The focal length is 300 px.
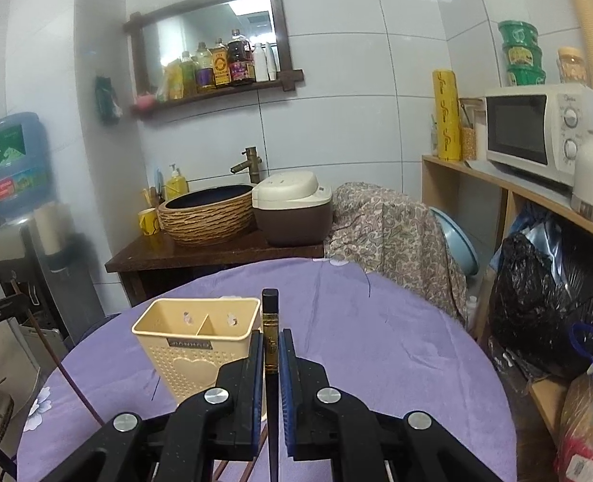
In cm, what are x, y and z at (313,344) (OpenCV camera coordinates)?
(3.0, 16.9, 46.6)

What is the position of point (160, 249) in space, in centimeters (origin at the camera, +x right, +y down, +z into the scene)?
(-48.7, 2.6, 98.2)

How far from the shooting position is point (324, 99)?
1.121 metres

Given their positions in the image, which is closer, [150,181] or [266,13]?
[266,13]

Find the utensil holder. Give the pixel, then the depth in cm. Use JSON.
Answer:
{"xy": [192, 343], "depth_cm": 26.5}

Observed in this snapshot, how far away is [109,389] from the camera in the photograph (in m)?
0.376

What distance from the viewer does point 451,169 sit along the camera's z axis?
3.870 feet

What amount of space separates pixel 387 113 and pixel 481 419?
3.797 feet

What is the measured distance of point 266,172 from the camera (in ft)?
4.073

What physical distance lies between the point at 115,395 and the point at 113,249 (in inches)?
30.20

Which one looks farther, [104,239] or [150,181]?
[150,181]

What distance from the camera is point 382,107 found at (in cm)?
112.3

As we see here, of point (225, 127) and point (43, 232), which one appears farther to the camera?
point (225, 127)

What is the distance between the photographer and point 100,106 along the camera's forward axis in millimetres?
856

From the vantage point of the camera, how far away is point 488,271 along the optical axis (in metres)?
0.919

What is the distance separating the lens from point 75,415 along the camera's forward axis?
1.022 feet

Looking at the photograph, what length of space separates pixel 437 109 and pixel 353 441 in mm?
1189

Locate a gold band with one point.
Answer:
(270, 332)

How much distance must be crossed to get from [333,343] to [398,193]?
70.9 centimetres
